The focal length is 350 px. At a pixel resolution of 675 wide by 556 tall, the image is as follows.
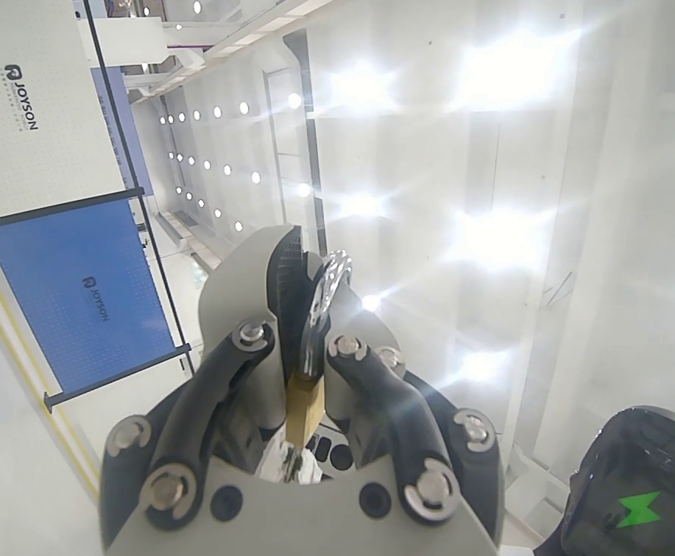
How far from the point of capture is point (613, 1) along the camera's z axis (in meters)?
2.85

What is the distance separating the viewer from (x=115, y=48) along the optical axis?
5819mm

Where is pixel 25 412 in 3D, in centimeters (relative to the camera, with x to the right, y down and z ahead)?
(-223.8, 97.4, 233.3)

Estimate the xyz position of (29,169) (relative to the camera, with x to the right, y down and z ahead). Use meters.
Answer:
(-2.052, -0.719, 2.118)

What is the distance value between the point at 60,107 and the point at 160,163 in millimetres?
7821

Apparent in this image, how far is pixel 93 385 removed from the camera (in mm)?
2877

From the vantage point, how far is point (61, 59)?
198.6 cm

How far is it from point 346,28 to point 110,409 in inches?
240.13

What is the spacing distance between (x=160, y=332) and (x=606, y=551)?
3.25 m

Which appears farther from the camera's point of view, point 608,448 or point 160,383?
point 160,383

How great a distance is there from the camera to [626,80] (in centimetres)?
298.8

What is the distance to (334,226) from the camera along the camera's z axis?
23.371 feet

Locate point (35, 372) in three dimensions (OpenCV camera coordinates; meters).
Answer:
(-2.406, 0.764, 2.609)

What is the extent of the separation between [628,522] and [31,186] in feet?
10.20

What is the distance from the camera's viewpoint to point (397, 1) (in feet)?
15.10

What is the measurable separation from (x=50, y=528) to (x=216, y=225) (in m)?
8.07

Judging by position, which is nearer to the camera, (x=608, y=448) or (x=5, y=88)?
(x=608, y=448)

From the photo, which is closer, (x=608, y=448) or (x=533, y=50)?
(x=608, y=448)

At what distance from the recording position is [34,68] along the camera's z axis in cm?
193.1

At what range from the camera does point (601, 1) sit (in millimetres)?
2935

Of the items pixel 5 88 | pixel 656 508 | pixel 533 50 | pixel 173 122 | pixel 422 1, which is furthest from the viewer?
pixel 173 122

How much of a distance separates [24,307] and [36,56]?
5.716 ft

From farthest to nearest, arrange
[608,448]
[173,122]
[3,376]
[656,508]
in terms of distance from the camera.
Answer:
[173,122]
[3,376]
[608,448]
[656,508]
